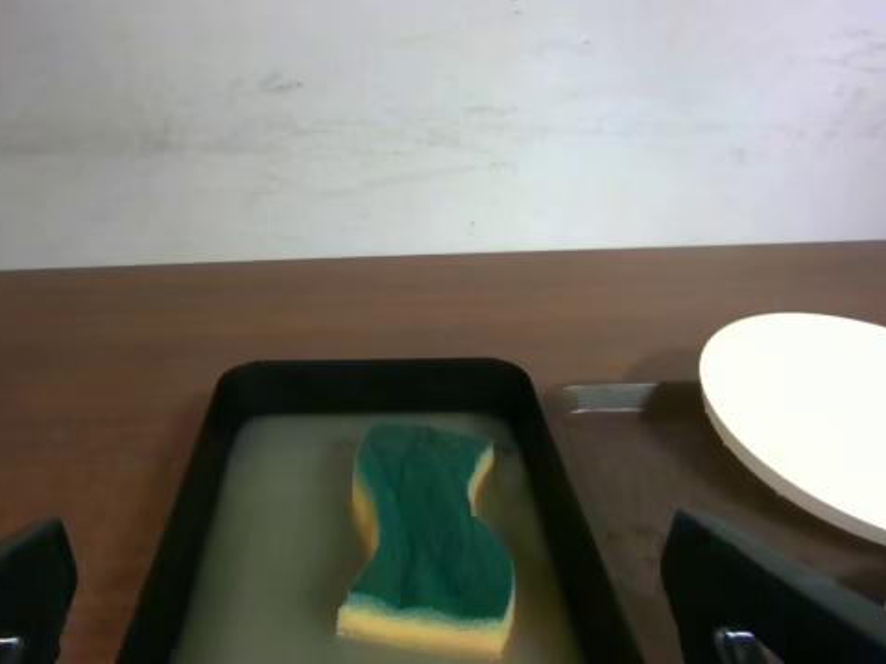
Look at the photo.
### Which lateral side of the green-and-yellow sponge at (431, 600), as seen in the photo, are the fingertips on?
Left

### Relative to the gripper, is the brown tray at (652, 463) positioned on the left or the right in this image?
Right

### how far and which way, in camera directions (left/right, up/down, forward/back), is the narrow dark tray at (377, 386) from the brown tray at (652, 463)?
16.2 cm left, 4.3 cm up and 3.1 cm forward

